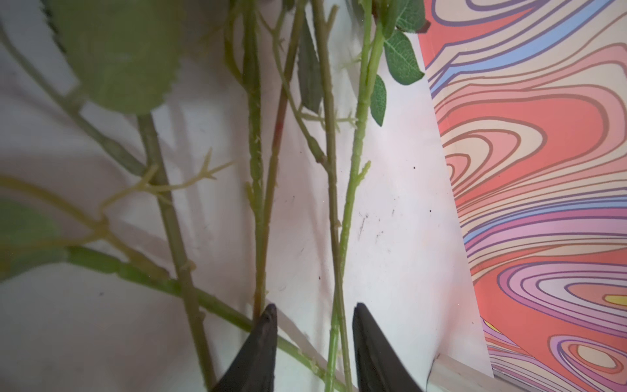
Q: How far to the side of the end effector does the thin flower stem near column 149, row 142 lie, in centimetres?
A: left: 5.9 centimeters
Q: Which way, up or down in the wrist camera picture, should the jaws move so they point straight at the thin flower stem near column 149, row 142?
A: up
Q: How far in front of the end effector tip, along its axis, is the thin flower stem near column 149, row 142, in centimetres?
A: roughly 1.4 centimeters
